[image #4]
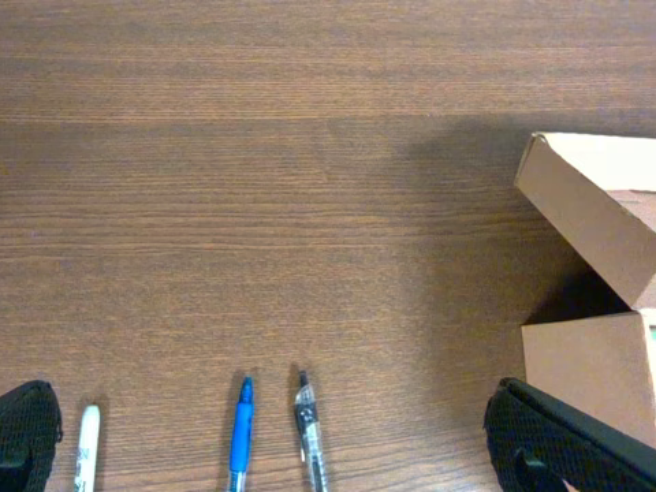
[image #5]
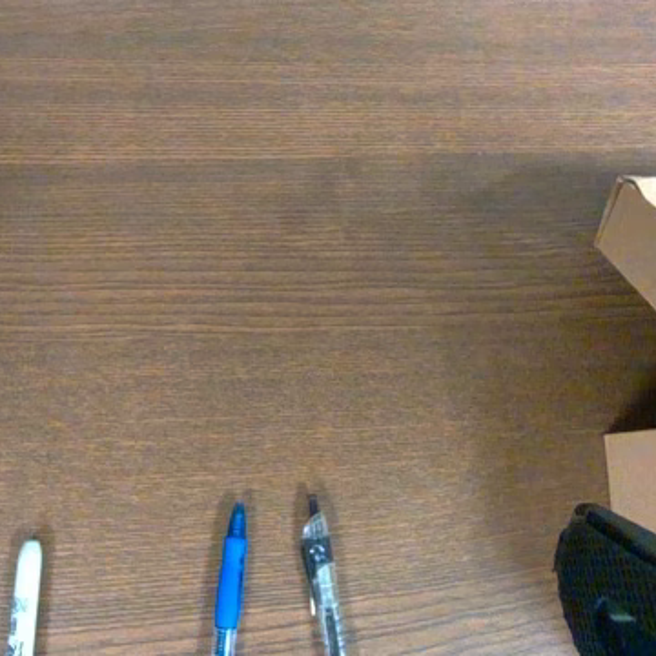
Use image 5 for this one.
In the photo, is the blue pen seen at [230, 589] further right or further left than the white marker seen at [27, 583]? right
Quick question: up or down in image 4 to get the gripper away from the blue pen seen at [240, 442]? up
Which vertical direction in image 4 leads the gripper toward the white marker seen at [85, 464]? down
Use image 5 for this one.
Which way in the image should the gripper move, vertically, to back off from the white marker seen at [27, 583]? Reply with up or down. up
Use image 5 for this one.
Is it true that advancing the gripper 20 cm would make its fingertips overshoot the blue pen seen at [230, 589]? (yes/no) yes
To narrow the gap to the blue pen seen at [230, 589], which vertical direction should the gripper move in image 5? down
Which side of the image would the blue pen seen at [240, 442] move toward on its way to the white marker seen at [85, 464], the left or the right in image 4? left
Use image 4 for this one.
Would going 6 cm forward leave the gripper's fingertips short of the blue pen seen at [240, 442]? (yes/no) yes
